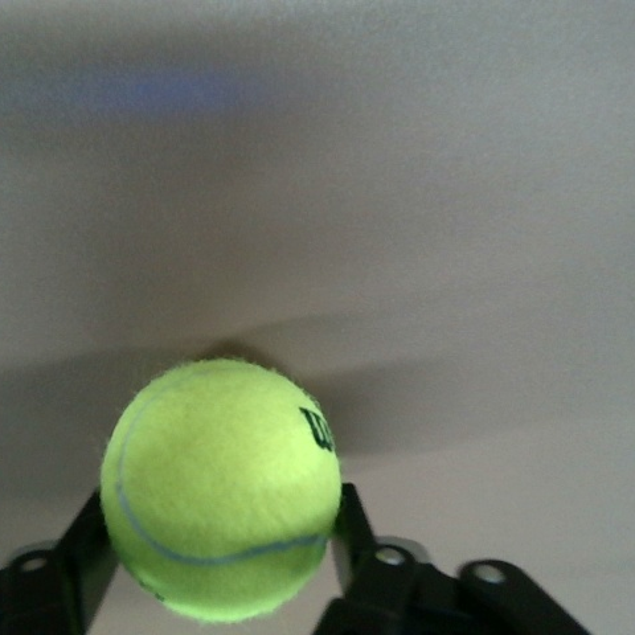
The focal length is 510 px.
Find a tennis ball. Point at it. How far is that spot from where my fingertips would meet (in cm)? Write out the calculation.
Where the fingertips would meet: pixel (226, 506), depth ≈ 16.4 cm
Tennis ball: pixel (222, 482), depth ≈ 12.0 cm
Ahead = object depth - fingertip depth = 12.0 - 16.4 = -4.4 cm
Right of the fingertips ≈ 0.2 cm
Down from the fingertips ≈ -2.2 cm
Distance = √(ahead² + right² + down²) = √((-4.4)² + 0.2² + (-2.2)²) = 4.9 cm
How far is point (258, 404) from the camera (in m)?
0.131
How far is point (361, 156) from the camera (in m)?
0.135
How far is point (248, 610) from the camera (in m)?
0.126
